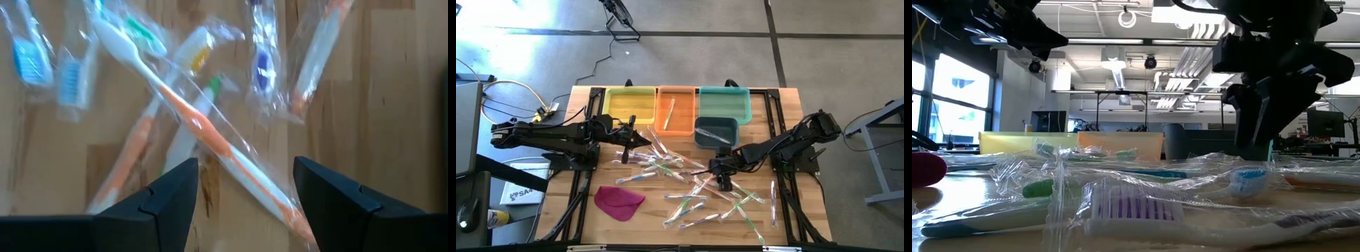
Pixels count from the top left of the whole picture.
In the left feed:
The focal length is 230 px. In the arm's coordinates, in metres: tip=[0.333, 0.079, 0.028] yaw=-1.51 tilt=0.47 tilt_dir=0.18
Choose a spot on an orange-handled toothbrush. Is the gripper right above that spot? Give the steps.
Orange-handled toothbrush: at (210, 136)
Spot straight below the gripper: (249, 161)
Gap right in the image ~ -0.022 m
Gap up in the image ~ 0.014 m
Image right, in the arm's axes = (cos(yaw), sin(yaw)) = (cos(-1.51), sin(-1.51)) = (0.061, -0.998)
Image up, in the arm's axes = (-sin(yaw), cos(yaw)) = (0.998, 0.061)
Move = gap right * image right + gap up * image up = -0.022 * (0.061, -0.998) + 0.014 * (0.998, 0.061) = (0.013, 0.023) m
Target = tip + move = (0.333, 0.079) + (0.013, 0.023) = (0.346, 0.102) m
Length of the move = sqrt(0.013**2 + 0.023**2) = 0.026 m
Lined up (within 0.02 m)? 0.026 >= 0.02, so no
